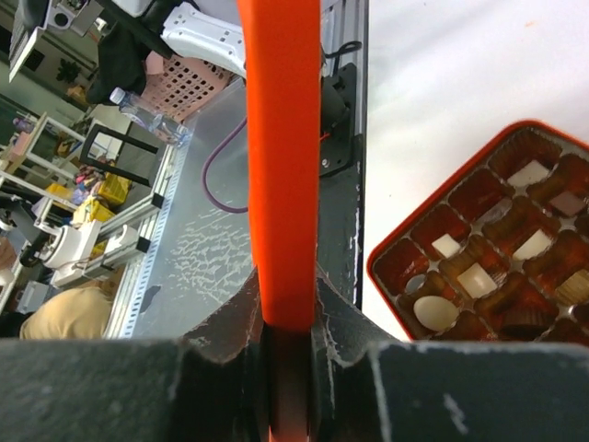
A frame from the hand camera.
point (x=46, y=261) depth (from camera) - 94 cm
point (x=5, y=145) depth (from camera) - 431 cm
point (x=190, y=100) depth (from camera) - 95 cm
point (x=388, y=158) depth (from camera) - 47 cm
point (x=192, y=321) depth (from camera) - 59 cm
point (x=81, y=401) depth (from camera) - 3 cm
